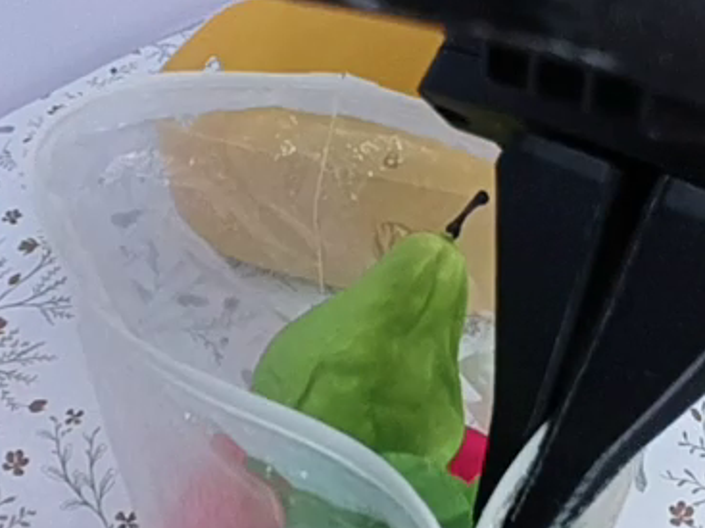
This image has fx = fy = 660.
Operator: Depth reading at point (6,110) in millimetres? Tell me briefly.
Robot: About 575 millimeters from the camera.
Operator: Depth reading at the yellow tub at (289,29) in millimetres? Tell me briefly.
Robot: About 512 millimeters from the camera.
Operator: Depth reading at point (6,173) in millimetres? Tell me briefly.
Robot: About 504 millimeters from the camera.
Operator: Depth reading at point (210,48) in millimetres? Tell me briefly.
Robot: About 470 millimeters from the camera.
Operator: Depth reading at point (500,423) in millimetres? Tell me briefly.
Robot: About 106 millimeters from the camera.
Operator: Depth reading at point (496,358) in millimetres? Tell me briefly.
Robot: About 106 millimeters from the camera.
